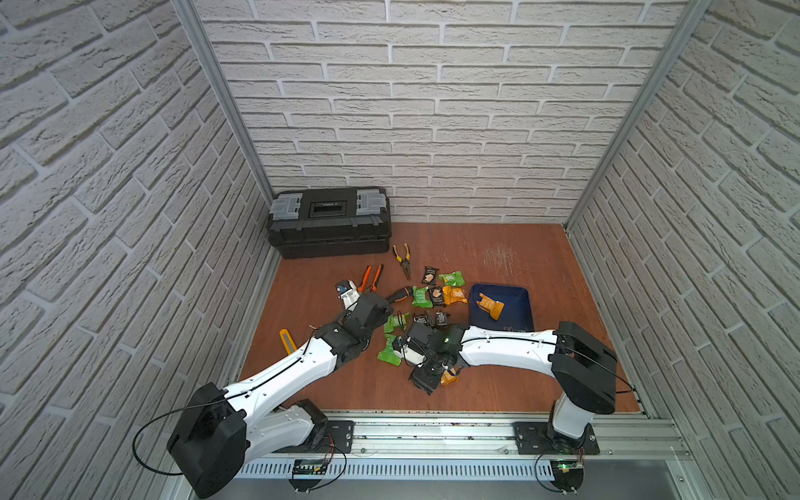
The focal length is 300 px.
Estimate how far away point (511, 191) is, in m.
1.158
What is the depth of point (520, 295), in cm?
99.7
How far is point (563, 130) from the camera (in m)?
0.966
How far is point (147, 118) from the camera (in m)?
0.617
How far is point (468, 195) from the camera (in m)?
1.165
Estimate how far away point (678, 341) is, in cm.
76.1
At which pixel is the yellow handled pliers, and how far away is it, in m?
(408, 254), 1.115 m
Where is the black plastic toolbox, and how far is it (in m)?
(321, 222), 0.989 m
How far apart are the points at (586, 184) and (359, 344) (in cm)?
100.8
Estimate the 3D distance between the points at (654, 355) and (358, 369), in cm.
83.2
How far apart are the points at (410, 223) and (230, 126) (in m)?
0.692
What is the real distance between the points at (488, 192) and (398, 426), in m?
0.843
